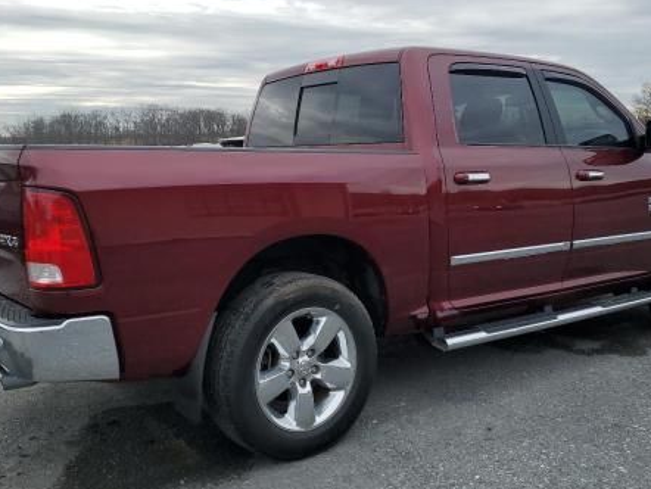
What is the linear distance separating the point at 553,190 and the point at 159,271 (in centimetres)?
237

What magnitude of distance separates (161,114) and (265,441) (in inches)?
269

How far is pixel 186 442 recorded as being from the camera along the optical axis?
3.40 meters

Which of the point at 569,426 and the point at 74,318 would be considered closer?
the point at 74,318

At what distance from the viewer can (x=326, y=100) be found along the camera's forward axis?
4245 millimetres

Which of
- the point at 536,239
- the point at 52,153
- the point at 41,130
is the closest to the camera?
the point at 52,153

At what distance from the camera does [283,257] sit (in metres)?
3.38

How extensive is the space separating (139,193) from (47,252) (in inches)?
15.1

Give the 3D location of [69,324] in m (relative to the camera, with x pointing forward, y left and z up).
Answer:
(2.64, 0.93, -0.29)

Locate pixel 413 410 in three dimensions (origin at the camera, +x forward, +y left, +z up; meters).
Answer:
(3.73, -0.46, -0.88)

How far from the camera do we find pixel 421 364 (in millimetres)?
4498

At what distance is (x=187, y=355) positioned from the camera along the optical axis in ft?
9.61

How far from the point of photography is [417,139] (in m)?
3.61

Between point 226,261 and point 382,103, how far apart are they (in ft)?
4.70

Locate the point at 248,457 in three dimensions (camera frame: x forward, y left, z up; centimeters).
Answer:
(324, 35, -97)

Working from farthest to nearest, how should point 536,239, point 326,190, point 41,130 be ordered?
point 41,130 > point 536,239 > point 326,190

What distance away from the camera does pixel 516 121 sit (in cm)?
411

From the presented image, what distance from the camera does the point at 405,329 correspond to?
12.0 feet

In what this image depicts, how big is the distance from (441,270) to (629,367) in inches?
61.8

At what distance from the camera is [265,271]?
11.0ft

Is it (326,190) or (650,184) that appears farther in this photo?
(650,184)

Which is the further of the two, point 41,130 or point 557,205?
point 41,130

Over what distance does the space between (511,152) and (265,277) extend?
1649 millimetres
